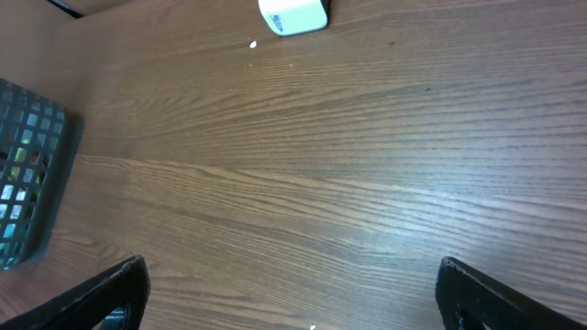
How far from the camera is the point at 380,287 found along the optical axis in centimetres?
31.4

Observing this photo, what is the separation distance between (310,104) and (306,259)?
0.664ft

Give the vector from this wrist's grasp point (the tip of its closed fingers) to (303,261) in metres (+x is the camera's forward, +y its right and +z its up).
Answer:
(0.266, 0.015, -0.084)

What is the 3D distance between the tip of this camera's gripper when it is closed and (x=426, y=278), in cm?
25.7

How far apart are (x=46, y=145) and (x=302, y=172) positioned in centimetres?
55.5

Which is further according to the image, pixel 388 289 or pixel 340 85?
pixel 340 85

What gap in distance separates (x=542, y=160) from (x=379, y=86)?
0.182m

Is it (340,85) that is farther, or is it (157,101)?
(157,101)

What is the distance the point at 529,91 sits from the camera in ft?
0.963

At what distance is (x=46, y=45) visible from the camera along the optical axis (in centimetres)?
88.3

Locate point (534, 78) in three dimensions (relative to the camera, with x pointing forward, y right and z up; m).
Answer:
(0.294, 0.244, 0.085)

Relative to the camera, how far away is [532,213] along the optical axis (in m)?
0.271

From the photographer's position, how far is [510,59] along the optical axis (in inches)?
12.13

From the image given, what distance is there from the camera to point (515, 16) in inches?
12.41

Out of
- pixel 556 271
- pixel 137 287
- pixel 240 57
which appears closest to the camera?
pixel 137 287

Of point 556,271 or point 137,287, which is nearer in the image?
point 137,287

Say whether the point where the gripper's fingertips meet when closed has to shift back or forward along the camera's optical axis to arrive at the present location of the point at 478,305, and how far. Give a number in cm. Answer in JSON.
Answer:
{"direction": "back", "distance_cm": 2.2}

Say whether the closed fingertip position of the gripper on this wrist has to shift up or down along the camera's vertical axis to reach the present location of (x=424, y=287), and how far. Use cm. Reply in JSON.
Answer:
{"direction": "down", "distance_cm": 8.9}

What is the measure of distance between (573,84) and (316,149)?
26.4 centimetres

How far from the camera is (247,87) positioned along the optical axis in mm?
469

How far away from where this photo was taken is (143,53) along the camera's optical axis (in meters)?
0.631

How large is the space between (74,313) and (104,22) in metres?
0.898

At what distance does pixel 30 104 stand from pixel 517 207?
799 millimetres

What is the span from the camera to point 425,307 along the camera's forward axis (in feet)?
0.956

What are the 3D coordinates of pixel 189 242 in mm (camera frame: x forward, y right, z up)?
(450, -154, -120)

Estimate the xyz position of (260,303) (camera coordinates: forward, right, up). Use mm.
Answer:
(373, -39, -177)

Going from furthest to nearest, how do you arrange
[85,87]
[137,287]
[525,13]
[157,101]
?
[85,87] → [157,101] → [525,13] → [137,287]
